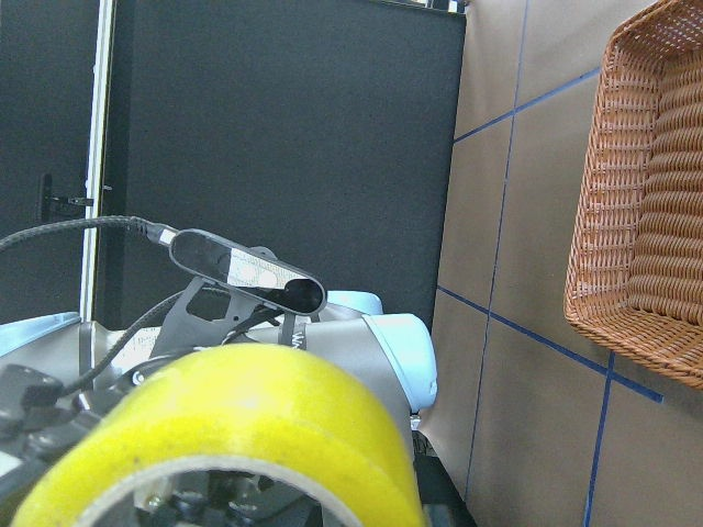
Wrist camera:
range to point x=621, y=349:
50.7 centimeters.
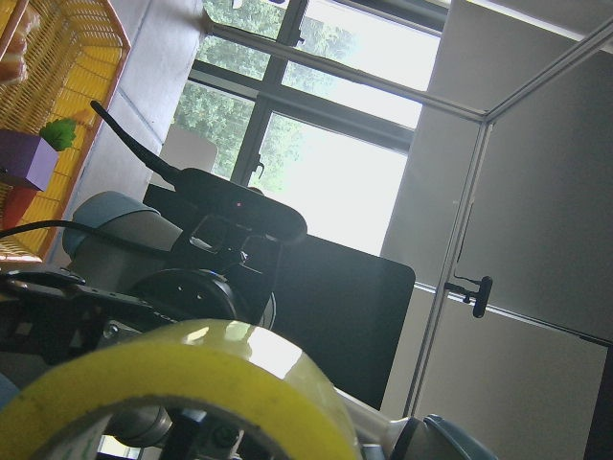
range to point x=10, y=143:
57.8 centimeters.
